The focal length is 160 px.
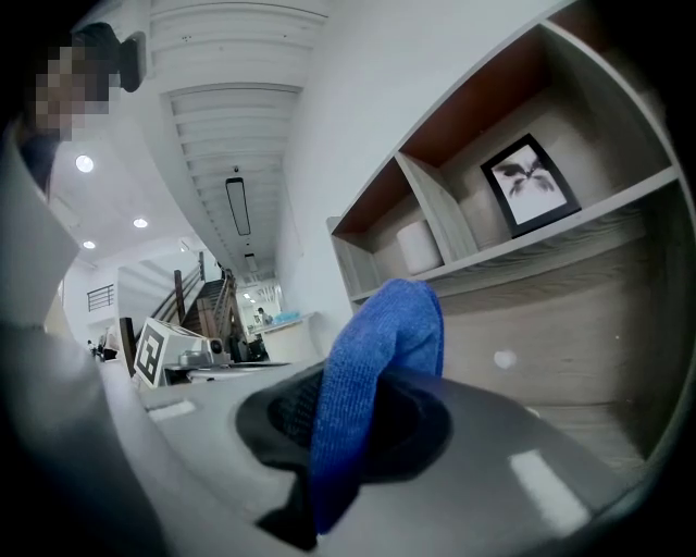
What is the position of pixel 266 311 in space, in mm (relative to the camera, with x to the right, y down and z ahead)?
(-2135, 854, 3916)

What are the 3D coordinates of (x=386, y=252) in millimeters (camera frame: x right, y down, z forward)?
(113, -79, 499)

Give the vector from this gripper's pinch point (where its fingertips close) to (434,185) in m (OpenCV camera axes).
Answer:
(0.160, -0.222, 0.149)

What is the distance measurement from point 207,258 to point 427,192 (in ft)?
20.207

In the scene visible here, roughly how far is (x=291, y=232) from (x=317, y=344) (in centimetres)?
127.4

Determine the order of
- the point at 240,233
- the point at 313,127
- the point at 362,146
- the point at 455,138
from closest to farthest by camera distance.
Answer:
1. the point at 455,138
2. the point at 362,146
3. the point at 313,127
4. the point at 240,233

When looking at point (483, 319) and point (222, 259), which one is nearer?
point (483, 319)

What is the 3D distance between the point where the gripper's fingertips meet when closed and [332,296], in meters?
0.978

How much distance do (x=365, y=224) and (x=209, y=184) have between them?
232.9 centimetres

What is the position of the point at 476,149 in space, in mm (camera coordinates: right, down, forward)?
(243, -248, 219)

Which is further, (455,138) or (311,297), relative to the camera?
(311,297)

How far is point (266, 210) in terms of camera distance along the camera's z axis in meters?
2.467

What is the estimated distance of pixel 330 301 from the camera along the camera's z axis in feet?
3.744

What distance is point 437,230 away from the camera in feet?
0.703

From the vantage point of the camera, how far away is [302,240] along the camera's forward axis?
4.619ft

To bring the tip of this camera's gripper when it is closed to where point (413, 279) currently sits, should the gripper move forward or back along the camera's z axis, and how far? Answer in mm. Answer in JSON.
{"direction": "forward", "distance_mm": 162}

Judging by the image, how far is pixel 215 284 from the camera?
3857 millimetres

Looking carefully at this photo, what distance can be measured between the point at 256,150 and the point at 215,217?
1354 mm

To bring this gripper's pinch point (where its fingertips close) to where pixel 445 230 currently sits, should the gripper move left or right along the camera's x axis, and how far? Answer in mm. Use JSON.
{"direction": "right", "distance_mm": 150}

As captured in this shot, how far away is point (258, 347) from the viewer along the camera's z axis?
3.458 metres

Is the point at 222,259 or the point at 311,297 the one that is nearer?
the point at 311,297

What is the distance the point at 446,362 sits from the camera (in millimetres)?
378

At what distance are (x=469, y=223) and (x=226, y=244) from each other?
386.5cm

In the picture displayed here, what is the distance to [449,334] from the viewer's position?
36.3 cm

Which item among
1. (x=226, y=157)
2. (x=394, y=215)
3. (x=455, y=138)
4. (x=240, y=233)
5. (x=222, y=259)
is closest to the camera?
(x=455, y=138)

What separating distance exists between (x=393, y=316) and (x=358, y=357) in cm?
2.9

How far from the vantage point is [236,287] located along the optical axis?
374.5cm
